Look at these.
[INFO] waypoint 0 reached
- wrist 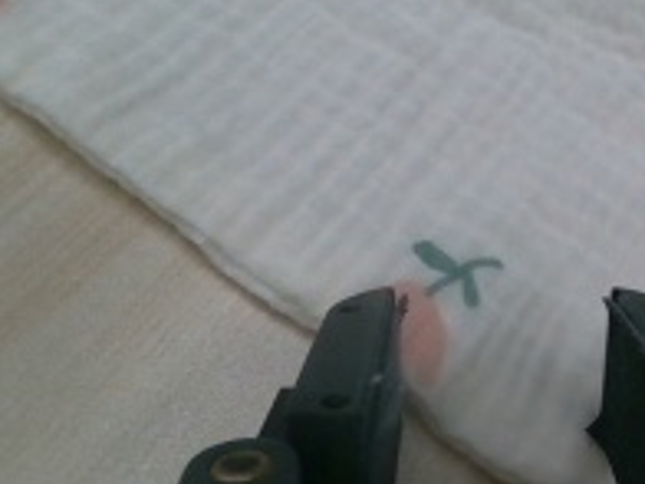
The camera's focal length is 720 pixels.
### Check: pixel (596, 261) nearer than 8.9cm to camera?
no

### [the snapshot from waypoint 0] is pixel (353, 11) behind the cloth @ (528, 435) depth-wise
yes

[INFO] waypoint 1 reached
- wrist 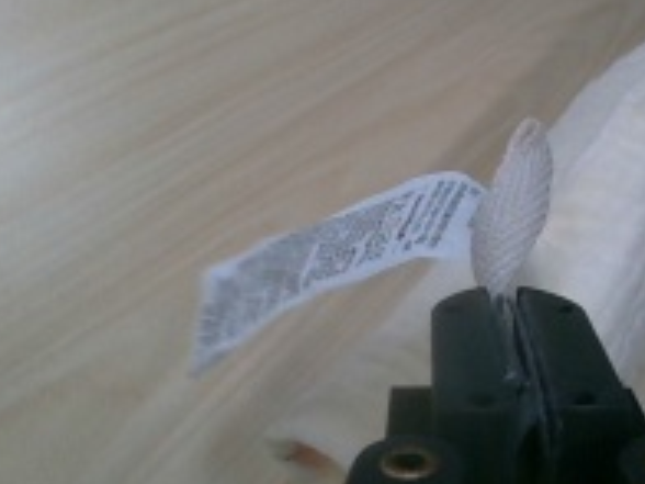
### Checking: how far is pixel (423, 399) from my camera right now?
8.6cm

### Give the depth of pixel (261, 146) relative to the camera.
28.2cm

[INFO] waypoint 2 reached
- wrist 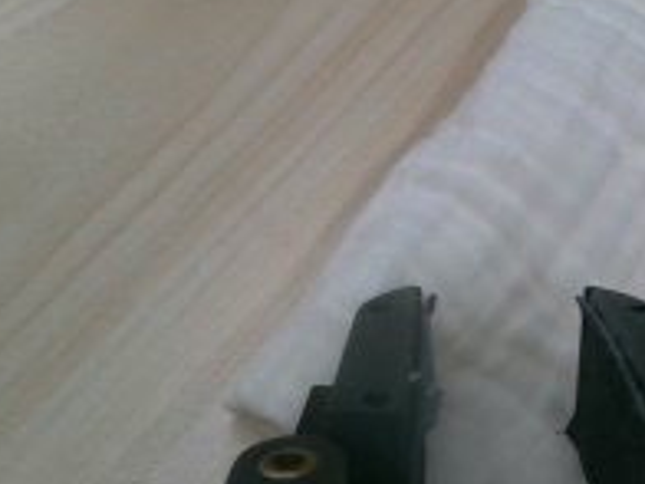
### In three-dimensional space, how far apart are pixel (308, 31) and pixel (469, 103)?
3.7cm

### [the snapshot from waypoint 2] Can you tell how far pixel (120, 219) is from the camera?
13.0cm

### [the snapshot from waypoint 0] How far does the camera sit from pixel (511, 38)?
15.2cm

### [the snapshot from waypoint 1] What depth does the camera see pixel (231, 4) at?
34.7cm

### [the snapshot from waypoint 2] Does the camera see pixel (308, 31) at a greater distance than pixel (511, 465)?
yes

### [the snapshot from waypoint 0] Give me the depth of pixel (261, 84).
14.0cm

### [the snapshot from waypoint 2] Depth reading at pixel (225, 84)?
14.5cm

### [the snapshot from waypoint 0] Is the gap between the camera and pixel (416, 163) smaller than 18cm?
yes

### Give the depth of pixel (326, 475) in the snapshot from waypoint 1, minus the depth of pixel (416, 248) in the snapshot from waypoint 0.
6.8cm

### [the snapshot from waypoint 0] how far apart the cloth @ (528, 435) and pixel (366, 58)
8.0cm

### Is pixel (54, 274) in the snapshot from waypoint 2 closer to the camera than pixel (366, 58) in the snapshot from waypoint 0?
yes

